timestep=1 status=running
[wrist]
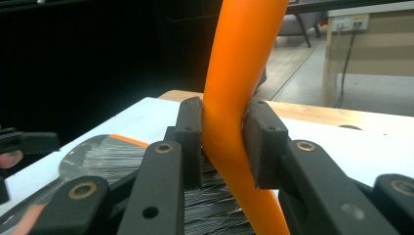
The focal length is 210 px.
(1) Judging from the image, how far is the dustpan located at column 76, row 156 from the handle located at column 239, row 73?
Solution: 44.3 cm
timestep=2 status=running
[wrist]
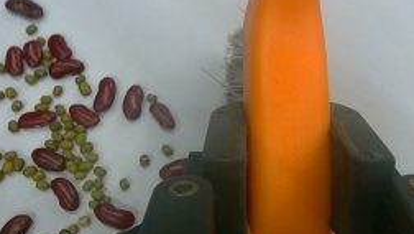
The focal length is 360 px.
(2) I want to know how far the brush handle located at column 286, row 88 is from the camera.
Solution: 7.7 cm
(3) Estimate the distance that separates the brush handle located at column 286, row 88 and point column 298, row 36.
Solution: 1.2 cm
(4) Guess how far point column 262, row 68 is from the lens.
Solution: 7.9 cm
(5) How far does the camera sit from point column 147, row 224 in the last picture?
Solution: 6.3 cm
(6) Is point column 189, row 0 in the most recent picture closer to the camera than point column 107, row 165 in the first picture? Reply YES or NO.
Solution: YES
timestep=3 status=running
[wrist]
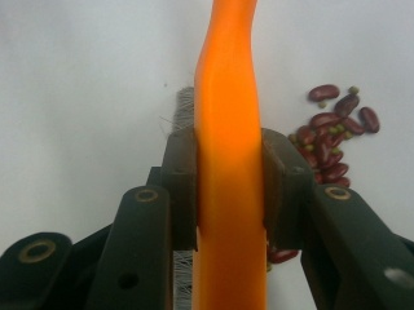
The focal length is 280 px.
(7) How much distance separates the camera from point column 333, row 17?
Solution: 17.1 cm
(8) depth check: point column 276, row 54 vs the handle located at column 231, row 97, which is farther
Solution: point column 276, row 54
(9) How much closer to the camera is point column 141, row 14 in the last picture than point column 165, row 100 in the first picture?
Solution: 44.6 cm
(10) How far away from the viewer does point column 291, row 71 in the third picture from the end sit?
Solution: 243.2 cm
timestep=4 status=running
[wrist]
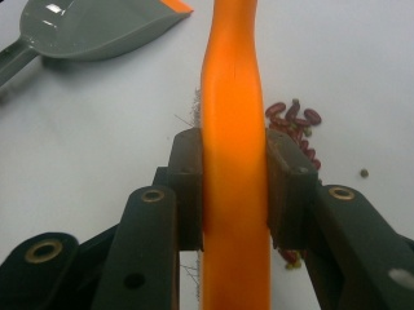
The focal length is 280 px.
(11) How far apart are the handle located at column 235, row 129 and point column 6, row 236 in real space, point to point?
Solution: 25.9 cm
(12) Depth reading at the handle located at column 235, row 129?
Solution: 8.1 cm
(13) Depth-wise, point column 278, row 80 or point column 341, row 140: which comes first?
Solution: point column 341, row 140
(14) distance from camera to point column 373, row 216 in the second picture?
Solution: 7.1 cm
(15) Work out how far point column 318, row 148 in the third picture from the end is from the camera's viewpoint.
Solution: 7.8 cm
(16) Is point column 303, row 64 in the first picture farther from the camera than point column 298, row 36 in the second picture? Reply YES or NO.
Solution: YES
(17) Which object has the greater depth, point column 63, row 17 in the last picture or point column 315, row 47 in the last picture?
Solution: point column 63, row 17 in the last picture
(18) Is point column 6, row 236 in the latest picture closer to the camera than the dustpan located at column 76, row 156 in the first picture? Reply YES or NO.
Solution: YES
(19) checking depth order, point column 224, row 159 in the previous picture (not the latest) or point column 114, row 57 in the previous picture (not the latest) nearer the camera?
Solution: point column 224, row 159 in the previous picture (not the latest)
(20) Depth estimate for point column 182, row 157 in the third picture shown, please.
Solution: 8.3 cm
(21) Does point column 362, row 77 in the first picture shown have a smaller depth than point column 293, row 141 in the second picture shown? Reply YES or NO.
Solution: NO
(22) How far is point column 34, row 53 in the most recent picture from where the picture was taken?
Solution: 29.5 cm
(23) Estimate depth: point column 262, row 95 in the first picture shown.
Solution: 202.8 cm
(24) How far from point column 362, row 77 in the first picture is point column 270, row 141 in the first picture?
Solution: 185.9 cm
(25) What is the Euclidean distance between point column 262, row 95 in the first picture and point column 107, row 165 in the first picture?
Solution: 179.9 cm
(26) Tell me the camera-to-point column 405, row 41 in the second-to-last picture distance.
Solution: 16.5 cm
